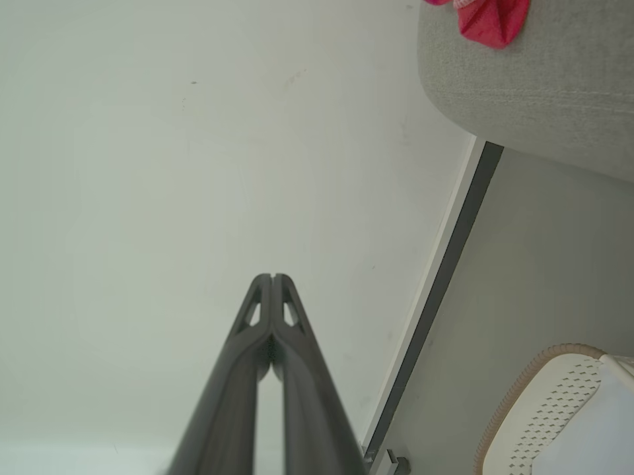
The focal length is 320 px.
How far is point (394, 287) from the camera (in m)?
0.749
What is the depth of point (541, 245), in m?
0.535
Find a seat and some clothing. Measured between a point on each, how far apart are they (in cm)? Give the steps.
Seat: at (568, 79), depth ≈ 17.1 cm
Clothing: at (488, 18), depth ≈ 18.7 cm
Difference across the image ≈ 5.8 cm
Depth difference = 18.7 - 17.1 = 1.6 cm
Straight-line distance = √(difference across the image² + depth difference²) = √(5.8² + 1.6²) = 6.0 cm
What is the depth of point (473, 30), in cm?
19.6
